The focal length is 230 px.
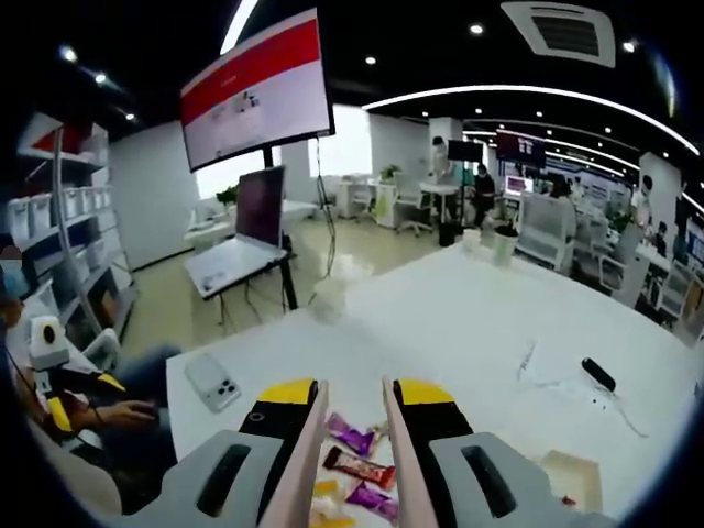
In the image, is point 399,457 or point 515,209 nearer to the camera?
point 399,457

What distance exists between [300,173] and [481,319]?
4556 millimetres

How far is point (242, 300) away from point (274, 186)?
5.864 ft

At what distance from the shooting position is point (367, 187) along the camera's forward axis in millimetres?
4194

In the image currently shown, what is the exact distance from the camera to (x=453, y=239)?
124.43 inches

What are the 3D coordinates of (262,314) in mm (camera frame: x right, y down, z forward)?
(-804, 358, 1872)

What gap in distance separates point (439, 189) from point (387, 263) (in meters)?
1.588

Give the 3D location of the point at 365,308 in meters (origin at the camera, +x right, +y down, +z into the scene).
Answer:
(0.024, 0.088, 0.565)

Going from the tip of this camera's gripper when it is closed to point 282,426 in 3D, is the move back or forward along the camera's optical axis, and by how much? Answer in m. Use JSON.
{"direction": "back", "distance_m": 0.068}

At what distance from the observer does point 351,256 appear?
2880 mm

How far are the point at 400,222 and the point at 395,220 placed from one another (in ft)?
0.375

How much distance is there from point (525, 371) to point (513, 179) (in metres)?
2.538

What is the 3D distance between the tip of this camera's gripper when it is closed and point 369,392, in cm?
25.8

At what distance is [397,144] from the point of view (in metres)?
5.164

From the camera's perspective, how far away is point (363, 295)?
0.618 meters

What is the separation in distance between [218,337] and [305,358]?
5.139ft

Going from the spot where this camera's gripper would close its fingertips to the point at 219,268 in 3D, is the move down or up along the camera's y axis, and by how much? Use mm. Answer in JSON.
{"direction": "up", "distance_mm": 65}

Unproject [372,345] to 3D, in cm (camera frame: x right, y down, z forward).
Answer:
(3.3, 14.6, 44.6)

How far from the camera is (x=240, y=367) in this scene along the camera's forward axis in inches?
15.34

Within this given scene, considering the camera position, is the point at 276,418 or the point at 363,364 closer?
the point at 276,418

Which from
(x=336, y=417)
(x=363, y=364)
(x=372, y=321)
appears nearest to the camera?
(x=336, y=417)

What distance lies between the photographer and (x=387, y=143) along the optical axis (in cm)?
504.0

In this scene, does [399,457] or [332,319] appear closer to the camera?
[399,457]

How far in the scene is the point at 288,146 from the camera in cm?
396.6

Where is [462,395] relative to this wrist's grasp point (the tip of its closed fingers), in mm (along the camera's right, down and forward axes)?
(164, 147, 188)

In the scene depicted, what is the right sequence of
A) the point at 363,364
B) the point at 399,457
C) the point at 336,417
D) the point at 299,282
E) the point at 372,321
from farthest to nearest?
the point at 299,282 > the point at 372,321 > the point at 363,364 > the point at 336,417 > the point at 399,457

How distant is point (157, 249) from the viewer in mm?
3034
